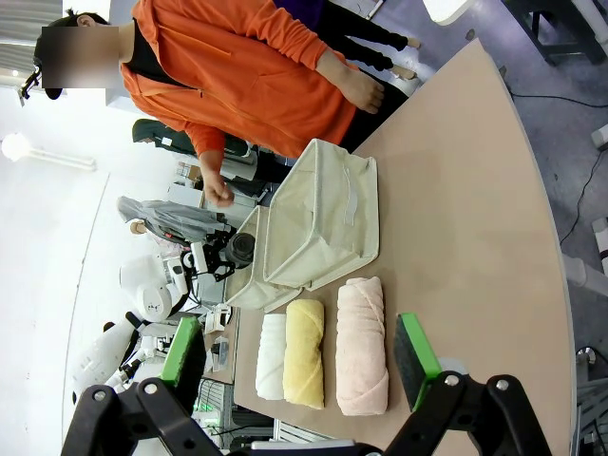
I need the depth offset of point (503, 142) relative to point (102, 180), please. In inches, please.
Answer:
-177.4 inches
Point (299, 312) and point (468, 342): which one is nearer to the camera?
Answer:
point (468, 342)
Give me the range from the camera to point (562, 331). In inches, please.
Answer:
10.5 inches
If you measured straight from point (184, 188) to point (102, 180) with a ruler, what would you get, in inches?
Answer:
62.5 inches
